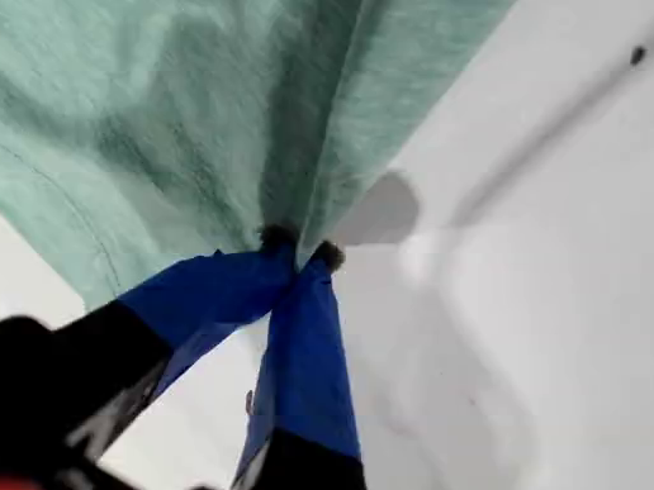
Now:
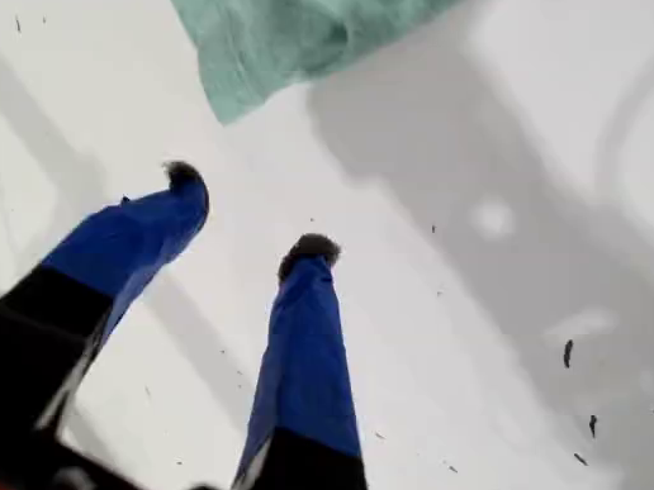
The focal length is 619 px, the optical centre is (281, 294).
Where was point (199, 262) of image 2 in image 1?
out of view
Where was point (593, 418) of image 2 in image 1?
hidden
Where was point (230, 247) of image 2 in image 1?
out of view
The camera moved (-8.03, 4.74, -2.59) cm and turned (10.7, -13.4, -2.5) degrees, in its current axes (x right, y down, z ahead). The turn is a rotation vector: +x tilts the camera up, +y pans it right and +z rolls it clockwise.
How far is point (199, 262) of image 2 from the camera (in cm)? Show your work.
Match in image 1: out of view, so can't triangulate
Depth by eye ~ 31.6 cm
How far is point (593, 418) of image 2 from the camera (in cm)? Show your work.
Match in image 1: hidden, so can't triangulate
Depth by eye ~ 23.8 cm
